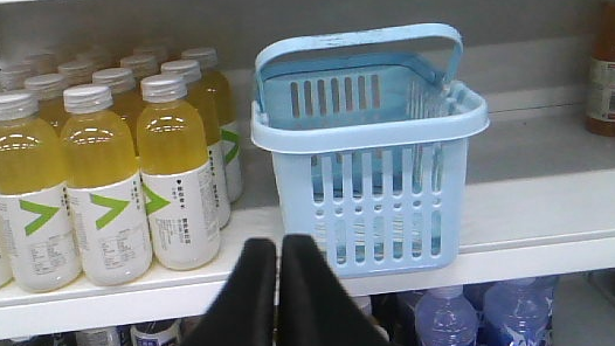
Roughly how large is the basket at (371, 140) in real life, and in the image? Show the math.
Actual span ≈ 21.2 cm
Endpoints: (359, 32), (386, 272)
Apparent span = √((386 - 359)² + (272 - 32)²) = 242 px
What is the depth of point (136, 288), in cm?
54.3
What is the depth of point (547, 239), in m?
0.560
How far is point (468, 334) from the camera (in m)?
0.661
